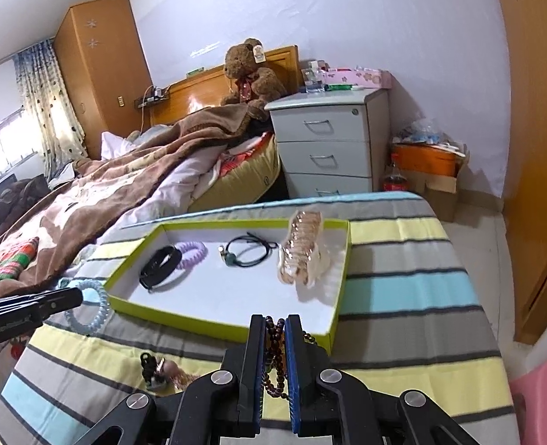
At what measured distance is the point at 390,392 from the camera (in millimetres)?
154

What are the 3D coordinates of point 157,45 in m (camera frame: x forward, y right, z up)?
(1.749, -0.936, 1.492)

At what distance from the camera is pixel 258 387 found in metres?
0.067

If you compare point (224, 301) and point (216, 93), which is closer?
point (224, 301)

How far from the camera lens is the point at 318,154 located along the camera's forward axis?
3.367 feet

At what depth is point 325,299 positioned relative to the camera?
0.807 ft

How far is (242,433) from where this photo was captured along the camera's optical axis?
0.056 meters

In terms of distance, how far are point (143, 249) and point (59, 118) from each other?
2.708 m

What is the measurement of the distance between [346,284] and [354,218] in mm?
122

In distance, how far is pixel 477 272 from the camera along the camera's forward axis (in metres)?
0.780

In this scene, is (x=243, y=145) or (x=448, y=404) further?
(x=243, y=145)

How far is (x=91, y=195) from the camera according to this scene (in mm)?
1047

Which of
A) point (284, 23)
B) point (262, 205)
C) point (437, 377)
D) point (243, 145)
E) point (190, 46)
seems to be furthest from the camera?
point (190, 46)

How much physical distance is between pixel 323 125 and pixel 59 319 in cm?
96.1

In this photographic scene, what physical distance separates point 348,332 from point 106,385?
0.242 meters

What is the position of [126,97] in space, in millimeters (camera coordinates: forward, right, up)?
(1870, -1212, 1082)

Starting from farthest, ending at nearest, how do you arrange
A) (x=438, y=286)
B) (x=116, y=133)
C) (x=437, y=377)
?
(x=116, y=133) > (x=438, y=286) > (x=437, y=377)

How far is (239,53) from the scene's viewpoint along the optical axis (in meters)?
1.104

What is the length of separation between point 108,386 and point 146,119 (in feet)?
7.613

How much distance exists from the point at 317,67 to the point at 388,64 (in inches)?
14.06

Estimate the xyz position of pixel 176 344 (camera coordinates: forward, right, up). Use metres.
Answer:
(0.233, -0.095, -0.116)

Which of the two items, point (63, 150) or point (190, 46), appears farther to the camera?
point (63, 150)

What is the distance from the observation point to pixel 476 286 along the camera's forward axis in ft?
2.407
